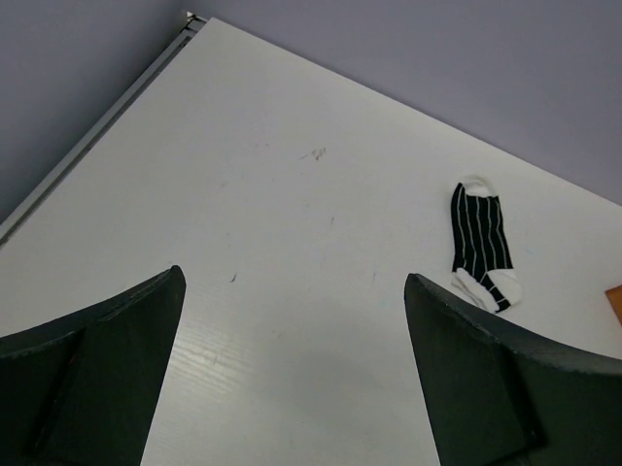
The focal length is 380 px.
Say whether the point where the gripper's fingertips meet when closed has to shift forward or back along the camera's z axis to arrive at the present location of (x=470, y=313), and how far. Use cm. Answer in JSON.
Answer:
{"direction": "back", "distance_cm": 4.8}

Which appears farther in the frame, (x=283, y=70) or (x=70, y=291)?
(x=283, y=70)

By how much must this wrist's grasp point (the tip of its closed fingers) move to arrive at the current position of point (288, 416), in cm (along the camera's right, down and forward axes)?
(-1.5, 15.8, 21.8)

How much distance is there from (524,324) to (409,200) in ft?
0.708

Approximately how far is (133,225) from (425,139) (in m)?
0.434

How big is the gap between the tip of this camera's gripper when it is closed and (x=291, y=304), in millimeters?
276

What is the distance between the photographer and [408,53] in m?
0.551

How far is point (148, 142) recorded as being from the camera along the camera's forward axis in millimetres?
471

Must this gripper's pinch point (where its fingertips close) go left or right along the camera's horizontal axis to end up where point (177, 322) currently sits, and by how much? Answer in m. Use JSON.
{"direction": "left", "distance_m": 0.044}

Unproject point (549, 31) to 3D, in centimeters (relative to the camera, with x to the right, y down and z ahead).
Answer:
(29.9, -25.4, 46.9)

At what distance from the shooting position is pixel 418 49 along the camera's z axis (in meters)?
0.541

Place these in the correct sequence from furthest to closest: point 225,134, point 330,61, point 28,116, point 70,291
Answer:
1. point 330,61
2. point 225,134
3. point 28,116
4. point 70,291

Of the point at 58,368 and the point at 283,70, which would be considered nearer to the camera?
the point at 58,368

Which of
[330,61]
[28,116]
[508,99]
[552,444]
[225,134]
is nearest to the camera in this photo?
[552,444]

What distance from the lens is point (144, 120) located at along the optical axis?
0.483 metres

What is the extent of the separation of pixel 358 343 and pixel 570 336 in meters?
0.294

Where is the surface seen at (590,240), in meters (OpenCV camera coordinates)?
(0.430, 0.007, 0.576)

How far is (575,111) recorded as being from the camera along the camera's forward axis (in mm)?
536

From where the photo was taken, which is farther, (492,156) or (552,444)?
(492,156)

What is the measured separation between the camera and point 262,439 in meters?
0.353

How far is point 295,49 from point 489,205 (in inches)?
15.11

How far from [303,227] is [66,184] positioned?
27.2 centimetres

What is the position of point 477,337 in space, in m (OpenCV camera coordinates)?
(0.038, 0.023, 0.086)

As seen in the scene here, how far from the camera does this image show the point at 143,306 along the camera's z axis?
112mm

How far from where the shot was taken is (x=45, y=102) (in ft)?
1.346

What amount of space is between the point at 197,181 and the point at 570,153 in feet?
1.851

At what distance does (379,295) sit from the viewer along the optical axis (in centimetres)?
44.9
